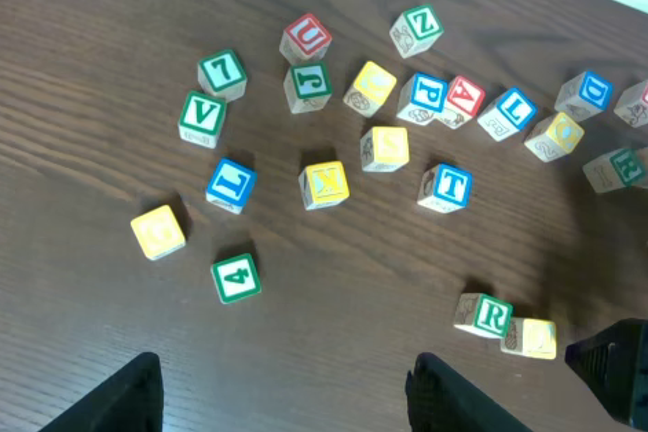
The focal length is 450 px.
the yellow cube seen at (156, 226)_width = 29 mm.
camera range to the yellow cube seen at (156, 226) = 324 mm.
